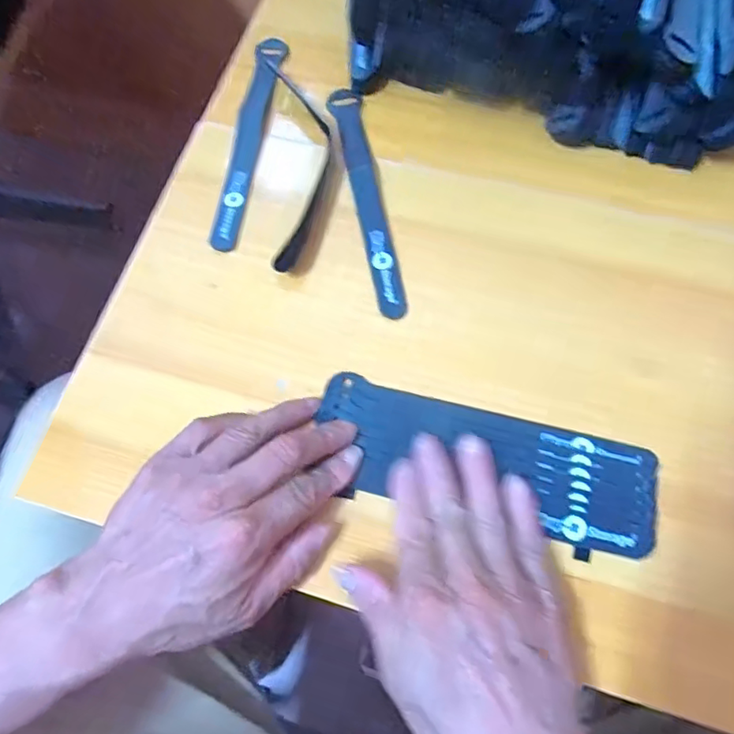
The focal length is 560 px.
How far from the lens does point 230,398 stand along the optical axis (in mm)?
402

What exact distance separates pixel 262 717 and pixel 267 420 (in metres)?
0.224

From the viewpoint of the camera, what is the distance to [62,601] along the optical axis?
0.267m

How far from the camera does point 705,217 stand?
1.291 feet

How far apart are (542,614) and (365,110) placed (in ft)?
1.211

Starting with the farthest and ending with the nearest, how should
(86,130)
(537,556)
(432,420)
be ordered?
(86,130) > (432,420) > (537,556)

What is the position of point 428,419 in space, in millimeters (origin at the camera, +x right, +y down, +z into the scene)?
(39, 33, 358)

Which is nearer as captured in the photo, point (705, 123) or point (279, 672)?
point (705, 123)

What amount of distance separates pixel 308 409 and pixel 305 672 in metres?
0.572

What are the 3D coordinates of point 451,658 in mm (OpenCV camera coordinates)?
(40, 138, 267)

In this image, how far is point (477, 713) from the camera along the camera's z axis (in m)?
0.254

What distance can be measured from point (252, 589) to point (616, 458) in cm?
21.9

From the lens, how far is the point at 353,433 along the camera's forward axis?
0.336 meters

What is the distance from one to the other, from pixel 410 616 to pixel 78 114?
87.7 centimetres

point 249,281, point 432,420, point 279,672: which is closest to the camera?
point 432,420

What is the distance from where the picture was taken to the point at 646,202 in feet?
1.344

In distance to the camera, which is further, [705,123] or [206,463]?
[705,123]

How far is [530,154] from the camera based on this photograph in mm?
433

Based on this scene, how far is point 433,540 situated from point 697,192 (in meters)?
0.310

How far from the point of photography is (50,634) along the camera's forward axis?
26.4 centimetres

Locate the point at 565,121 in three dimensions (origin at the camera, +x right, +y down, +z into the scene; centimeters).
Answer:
(14.1, -17.4, 39.9)

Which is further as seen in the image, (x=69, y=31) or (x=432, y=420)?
(x=69, y=31)

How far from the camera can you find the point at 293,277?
0.394 metres
